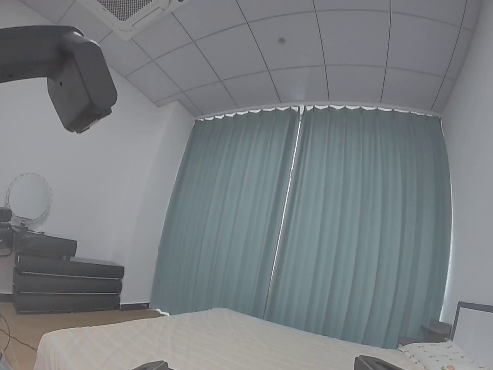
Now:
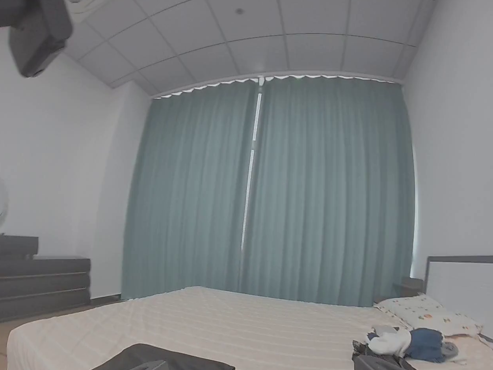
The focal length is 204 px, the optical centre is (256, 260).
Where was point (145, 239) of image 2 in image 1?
[179, 254]
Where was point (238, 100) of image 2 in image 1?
[278, 127]
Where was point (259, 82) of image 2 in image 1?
[299, 111]
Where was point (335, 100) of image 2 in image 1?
[374, 132]
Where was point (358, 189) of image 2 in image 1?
[393, 225]
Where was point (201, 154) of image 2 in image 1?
[240, 179]
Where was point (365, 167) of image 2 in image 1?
[402, 202]
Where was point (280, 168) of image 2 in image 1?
[316, 199]
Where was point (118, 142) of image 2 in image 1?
[161, 159]
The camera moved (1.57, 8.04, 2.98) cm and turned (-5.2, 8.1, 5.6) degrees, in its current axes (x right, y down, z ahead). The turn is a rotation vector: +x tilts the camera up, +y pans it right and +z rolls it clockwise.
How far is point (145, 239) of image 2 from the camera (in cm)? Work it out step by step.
In image 1: (179, 254)
Lens distortion: too large to triangulate
Estimated depth ≈ 231.7 cm
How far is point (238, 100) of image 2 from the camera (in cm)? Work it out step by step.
In image 1: (278, 127)
Lens distortion: too large to triangulate
Estimated depth ≈ 204.1 cm
